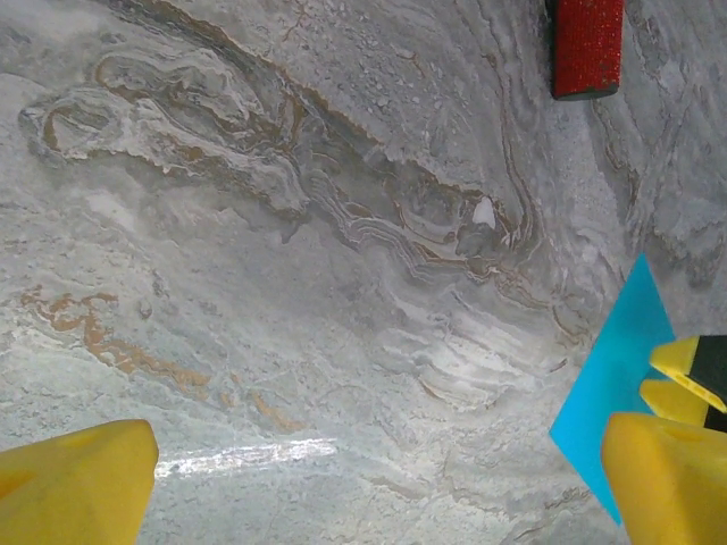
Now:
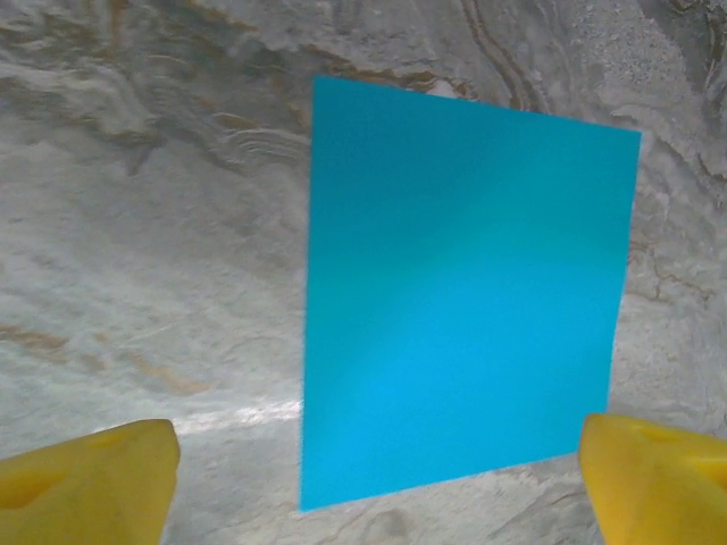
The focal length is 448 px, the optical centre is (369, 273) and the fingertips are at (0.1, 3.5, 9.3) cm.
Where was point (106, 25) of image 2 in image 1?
[290, 127]
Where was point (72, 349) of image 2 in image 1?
[212, 386]
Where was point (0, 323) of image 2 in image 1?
[164, 359]
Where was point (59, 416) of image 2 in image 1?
[189, 447]
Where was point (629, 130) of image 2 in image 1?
[585, 245]
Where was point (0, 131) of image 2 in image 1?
[201, 197]
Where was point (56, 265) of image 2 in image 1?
[216, 312]
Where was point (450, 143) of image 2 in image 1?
[485, 243]
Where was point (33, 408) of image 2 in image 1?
[171, 439]
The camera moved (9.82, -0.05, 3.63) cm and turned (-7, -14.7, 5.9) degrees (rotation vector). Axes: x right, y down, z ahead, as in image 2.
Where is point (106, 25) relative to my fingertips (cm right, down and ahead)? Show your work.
Same point in image 1: (290, 127)
Lens distortion: small
Without the rotation = (290, 127) rotated by (7, 14.7, -5.9) degrees = (387, 70)
Parallax in x = 387 - 106 = 281 px
Pixels from centre = 387 - 369 = 18 px
Depth = (focal length * move right - pixels from centre * move ahead) / parallax = (448 * 9.82 - 18 * 3.63) / 281 = (4399.36 - 65.34) / 281 = 4334.02 / 281 = 15.4 cm
Right of the camera: about -9.2 cm
Down from the camera: about -8.7 cm
Offset = (right, down, depth) - fingertips = (-9.2, -8.7, 15.4) - (0.1, 3.5, 9.3) = (-9.3, -12.2, 6.1) cm
Between the fingers? no
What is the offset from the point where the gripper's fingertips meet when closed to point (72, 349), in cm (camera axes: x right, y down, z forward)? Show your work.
Same point in image 1: (212, 386)
Lens distortion: small
Without the rotation = (212, 386) rotated by (7, 14.7, -5.9) degrees = (344, 334)
Parallax in x = 344 - 72 = 272 px
Pixels from centre = 344 - 369 = -25 px
Depth = (focal length * move right - pixels from centre * move ahead) / parallax = (448 * 9.82 - (-25) * 3.63) / 272 = (4399.36 - (-90.75)) / 272 = 4490.11 / 272 = 16.5 cm
Right of the camera: about -11.1 cm
Down from the camera: about 2.8 cm
Offset = (right, down, depth) - fingertips = (-11.1, 2.8, 16.5) - (0.1, 3.5, 9.3) = (-11.2, -0.7, 7.2) cm
Between the fingers? no
